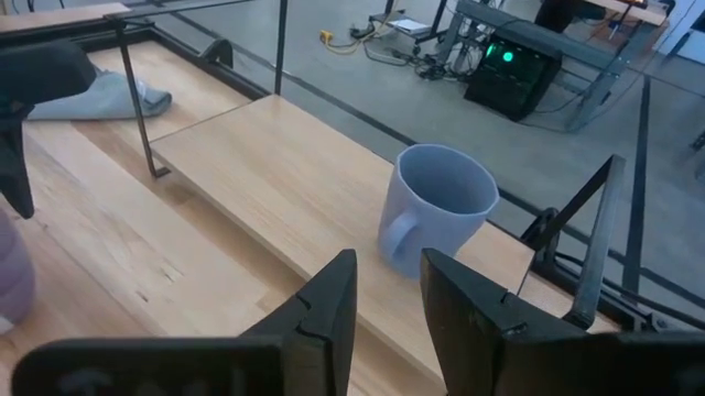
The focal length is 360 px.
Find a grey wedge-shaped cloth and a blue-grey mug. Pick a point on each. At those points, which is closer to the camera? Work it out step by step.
Grey wedge-shaped cloth: pixel (104, 103), depth ≈ 46.5 cm
Blue-grey mug: pixel (442, 191), depth ≈ 34.0 cm
Depths: 34.0 < 46.5
Answer: blue-grey mug
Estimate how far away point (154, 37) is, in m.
0.651
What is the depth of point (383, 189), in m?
0.416
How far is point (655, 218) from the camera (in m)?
2.089
